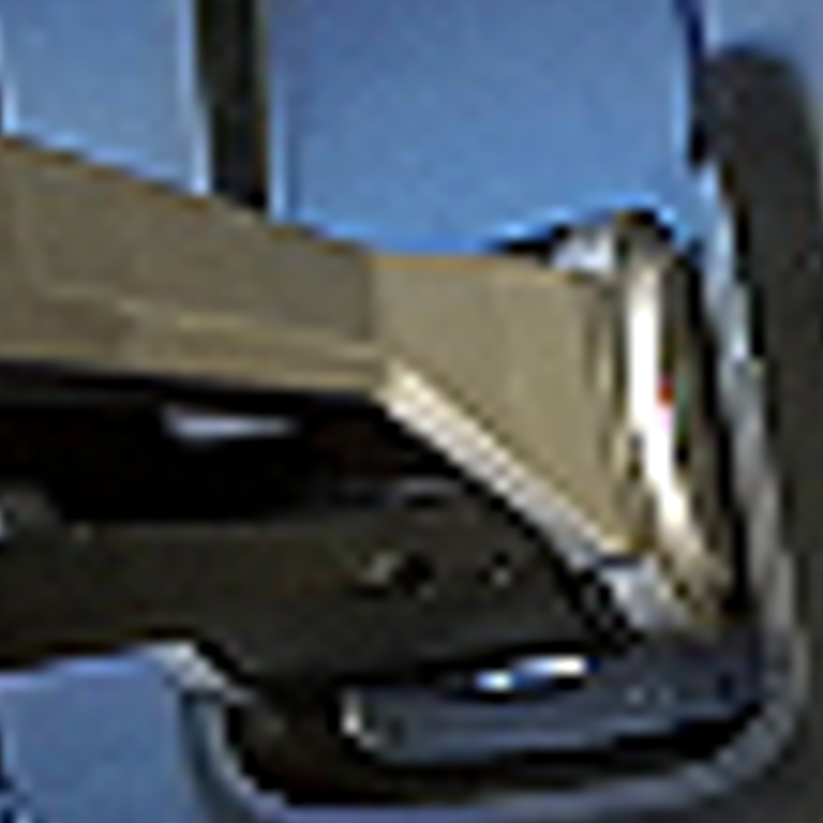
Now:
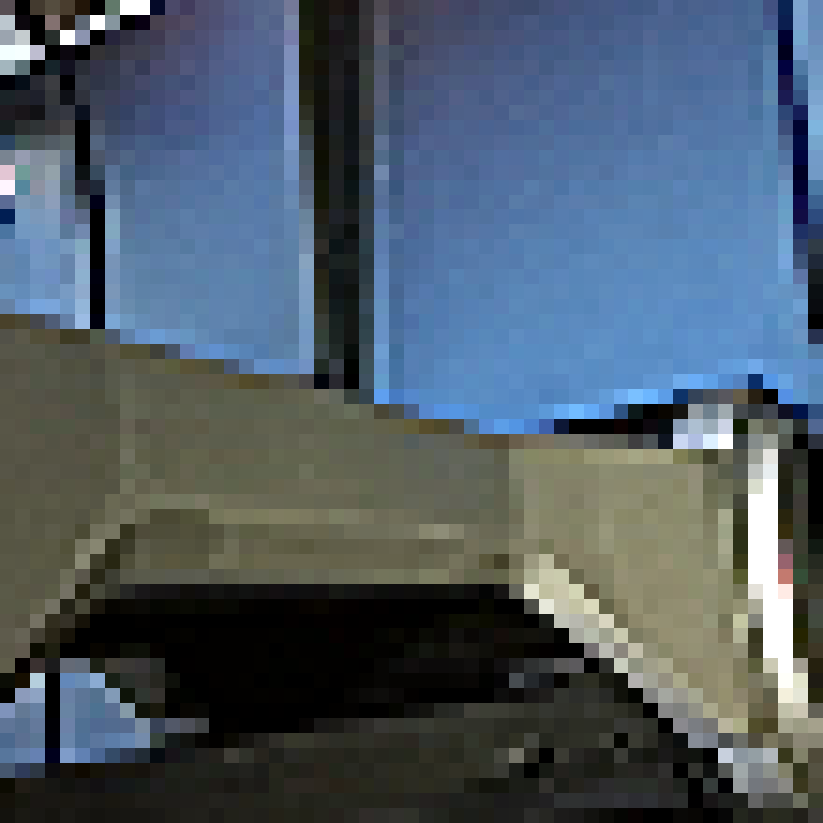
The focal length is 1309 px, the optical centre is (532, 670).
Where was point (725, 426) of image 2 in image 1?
[605, 247]
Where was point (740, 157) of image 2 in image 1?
out of view
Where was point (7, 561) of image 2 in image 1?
out of view
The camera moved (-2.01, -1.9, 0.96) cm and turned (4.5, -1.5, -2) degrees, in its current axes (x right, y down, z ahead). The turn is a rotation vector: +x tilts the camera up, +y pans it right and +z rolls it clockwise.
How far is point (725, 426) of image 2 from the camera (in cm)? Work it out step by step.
Same point in image 1: (605, 247)
Lens distortion: small
Without the rotation = (605, 247) rotated by (-4.5, 1.5, 2) degrees = (650, 361)
Parallax in x = 650 - 725 = -75 px
Pixels from centre = 650 - 532 = 118 px
Depth = (focal length * move right - pixels from centre * move ahead) / parallax = (1309 * (-2.01) - 118 * 0.96) / (-75) = (-2631.09 - 113.28) / (-75) = -2744.37 / (-75) = 36.6 cm
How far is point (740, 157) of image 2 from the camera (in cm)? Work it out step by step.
Same point in image 1: out of view, so can't triangulate
Depth: about 46.9 cm
